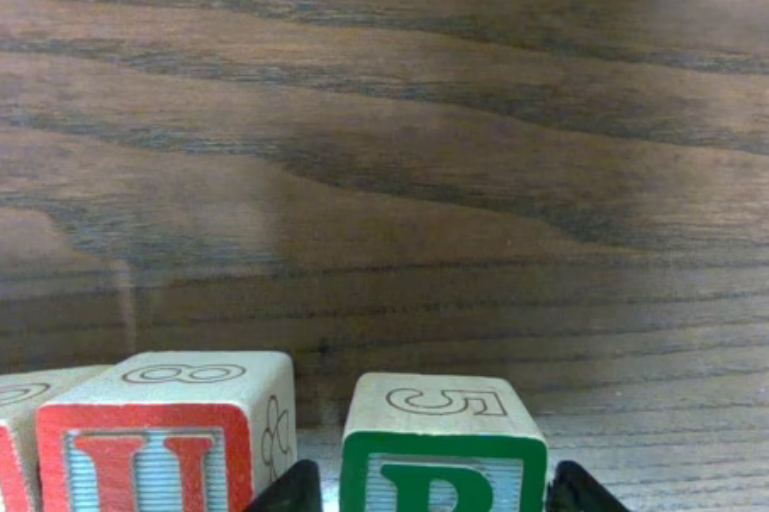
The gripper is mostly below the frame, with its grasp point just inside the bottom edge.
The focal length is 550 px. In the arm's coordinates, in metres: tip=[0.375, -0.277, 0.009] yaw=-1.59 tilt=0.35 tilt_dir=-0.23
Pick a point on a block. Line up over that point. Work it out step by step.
Block: at (443, 477)
Spot straight below the gripper: (423, 493)
Offset right in the image ≈ 0.002 m
Offset up in the image ≈ 0.010 m
Image right, in the arm's axes = (cos(yaw), sin(yaw)) = (cos(-1.59), sin(-1.59)) = (-0.019, -1.000)
Image up, in the arm's axes = (-sin(yaw), cos(yaw)) = (1.000, -0.019)
Move = offset right * image right + offset up * image up = 0.002 * (-0.019, -1.000) + 0.010 * (1.000, -0.019) = (0.010, -0.002) m
Goal = tip + move = (0.375, -0.277) + (0.010, -0.002) = (0.385, -0.279) m
Distance to move = sqrt(0.010^2 + (-0.002)^2) = 0.010 m
Lined up to begin with (within 0.02 m)? 0.010 < 0.02, so yes
